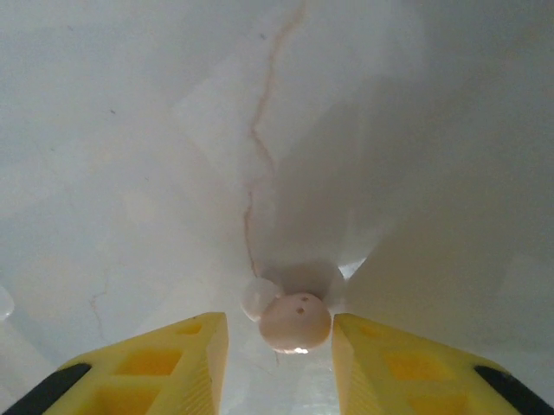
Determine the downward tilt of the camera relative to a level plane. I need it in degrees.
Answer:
50
